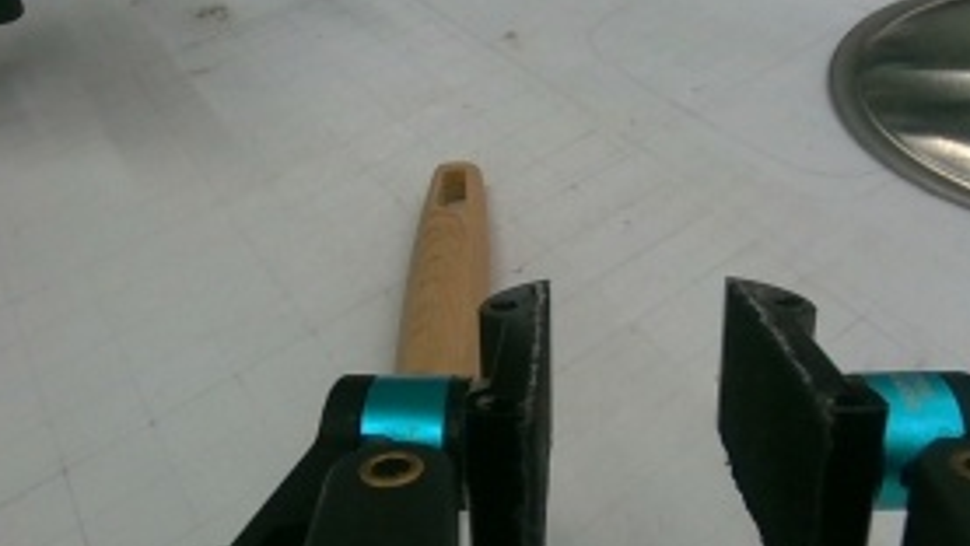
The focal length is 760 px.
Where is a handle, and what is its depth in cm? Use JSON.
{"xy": [446, 274], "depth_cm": 20.7}
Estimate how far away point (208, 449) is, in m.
0.199
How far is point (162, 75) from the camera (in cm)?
33.1
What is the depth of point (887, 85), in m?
0.263
